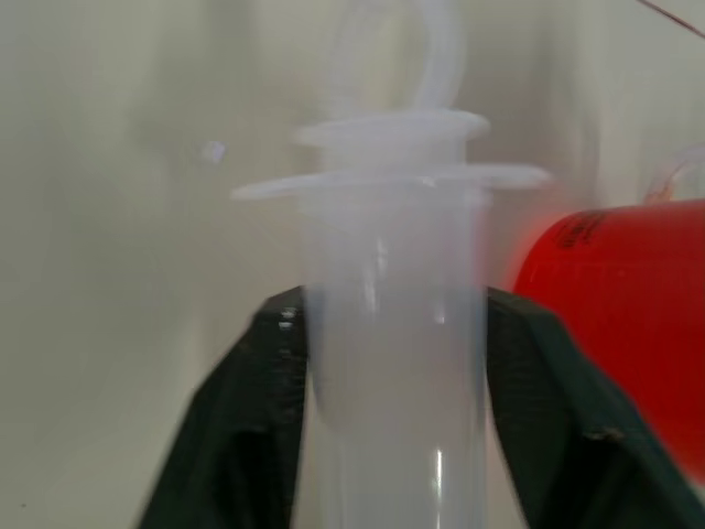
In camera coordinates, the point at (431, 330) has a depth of 0.082 meters.
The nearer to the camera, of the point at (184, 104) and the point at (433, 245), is the point at (433, 245).
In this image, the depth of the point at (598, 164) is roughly 0.179 meters.
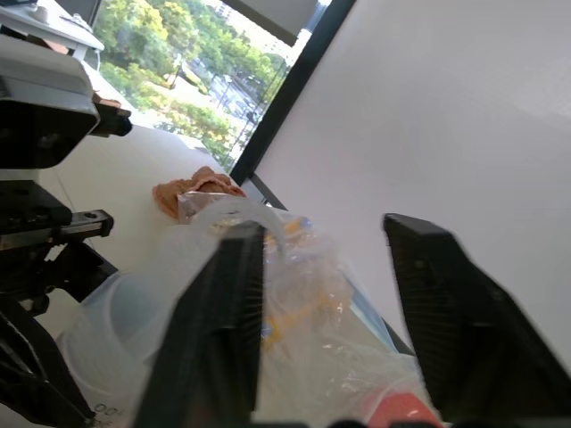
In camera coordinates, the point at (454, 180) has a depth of 0.585 meters.
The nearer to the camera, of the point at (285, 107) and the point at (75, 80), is the point at (75, 80).
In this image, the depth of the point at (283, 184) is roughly 0.832 meters.
